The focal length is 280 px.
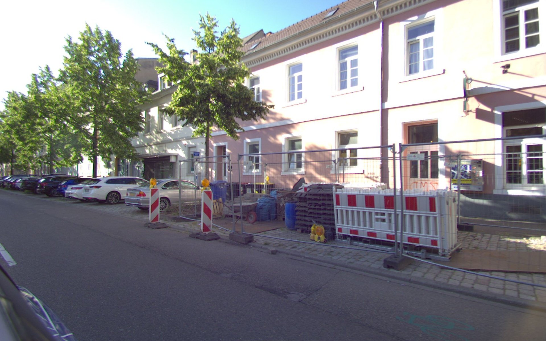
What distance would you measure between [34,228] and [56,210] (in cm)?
546

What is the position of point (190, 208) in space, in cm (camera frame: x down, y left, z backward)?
(149, 305, -1103)

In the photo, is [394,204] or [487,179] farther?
[487,179]

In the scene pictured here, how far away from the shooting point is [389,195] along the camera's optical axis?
18.0 ft

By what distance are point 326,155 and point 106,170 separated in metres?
27.6

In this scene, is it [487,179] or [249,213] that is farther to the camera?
[487,179]

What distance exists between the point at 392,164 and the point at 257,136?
25.1ft

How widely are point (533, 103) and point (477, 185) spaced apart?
287cm

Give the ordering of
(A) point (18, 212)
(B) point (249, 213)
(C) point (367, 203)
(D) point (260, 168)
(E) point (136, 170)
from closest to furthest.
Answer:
(C) point (367, 203), (B) point (249, 213), (A) point (18, 212), (D) point (260, 168), (E) point (136, 170)

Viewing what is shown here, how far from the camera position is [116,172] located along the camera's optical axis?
3029 centimetres

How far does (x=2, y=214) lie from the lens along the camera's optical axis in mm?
11552

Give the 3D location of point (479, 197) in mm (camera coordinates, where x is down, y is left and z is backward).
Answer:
(912, -7053, -9509)

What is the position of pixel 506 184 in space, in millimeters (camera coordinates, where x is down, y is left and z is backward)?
(487, -7739, -9242)

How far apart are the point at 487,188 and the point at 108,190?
1682cm

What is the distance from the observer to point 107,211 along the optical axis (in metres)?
12.8

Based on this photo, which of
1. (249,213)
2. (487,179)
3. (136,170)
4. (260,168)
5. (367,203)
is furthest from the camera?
(136,170)

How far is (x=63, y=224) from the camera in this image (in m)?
9.14

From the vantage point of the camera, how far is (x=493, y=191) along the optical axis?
30.5ft

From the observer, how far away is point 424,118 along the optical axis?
35.0ft

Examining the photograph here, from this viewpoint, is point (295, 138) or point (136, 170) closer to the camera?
point (295, 138)

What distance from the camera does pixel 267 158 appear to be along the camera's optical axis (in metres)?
15.8

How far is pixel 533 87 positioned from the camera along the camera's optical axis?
28.5 ft

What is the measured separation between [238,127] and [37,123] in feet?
63.8
